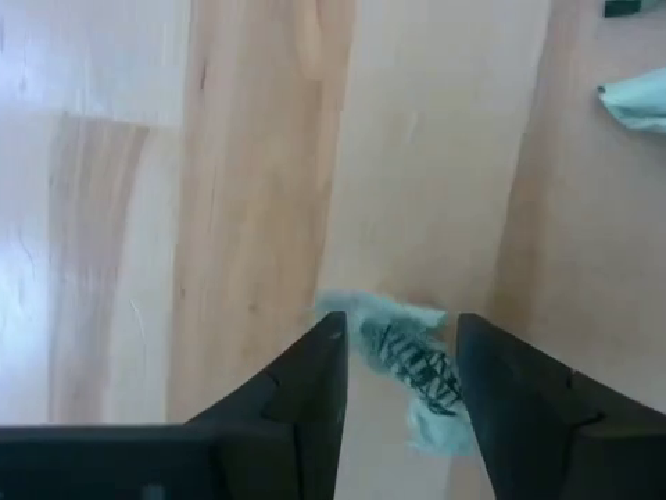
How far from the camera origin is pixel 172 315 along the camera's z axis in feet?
0.443

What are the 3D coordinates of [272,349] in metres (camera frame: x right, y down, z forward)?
(-0.017, 0.028, 0.129)

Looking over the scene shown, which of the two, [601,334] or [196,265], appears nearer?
[601,334]

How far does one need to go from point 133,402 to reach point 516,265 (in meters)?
0.122

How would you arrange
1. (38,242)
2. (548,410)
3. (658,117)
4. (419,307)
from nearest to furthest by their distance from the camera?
(548,410)
(658,117)
(419,307)
(38,242)

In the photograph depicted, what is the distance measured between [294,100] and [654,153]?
8.5 cm

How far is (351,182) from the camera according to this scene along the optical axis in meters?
0.114

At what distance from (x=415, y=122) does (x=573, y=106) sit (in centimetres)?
3.6

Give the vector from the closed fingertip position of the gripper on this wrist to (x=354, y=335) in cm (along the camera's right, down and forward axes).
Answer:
(-1.2, 0.3, 1.3)

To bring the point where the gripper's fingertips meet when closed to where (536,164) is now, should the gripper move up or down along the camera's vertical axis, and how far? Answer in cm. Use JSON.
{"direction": "up", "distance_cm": 4.0}

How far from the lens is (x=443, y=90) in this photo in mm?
104

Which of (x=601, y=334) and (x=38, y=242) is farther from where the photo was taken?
(x=38, y=242)

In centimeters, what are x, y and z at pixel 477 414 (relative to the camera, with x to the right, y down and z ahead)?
(3.0, 3.4, 9.0)

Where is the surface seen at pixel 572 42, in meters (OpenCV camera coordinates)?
(0.053, -0.046, 0.095)

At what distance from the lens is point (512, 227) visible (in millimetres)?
106

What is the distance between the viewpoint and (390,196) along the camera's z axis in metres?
0.112

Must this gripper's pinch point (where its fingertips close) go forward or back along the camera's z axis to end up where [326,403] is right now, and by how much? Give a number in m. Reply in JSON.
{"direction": "back", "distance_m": 0.032}

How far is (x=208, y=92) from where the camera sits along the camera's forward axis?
119 mm

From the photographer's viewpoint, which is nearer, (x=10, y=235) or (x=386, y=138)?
(x=386, y=138)

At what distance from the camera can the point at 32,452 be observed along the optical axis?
0.037 m

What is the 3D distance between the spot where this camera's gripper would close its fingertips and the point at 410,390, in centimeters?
2.0

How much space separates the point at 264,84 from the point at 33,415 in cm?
13.5

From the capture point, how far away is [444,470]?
0.401 ft

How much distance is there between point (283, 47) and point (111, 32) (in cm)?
4.8

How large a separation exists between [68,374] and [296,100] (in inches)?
4.48

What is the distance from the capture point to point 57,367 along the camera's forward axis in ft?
0.491

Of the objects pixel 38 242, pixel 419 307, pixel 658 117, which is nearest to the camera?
pixel 658 117
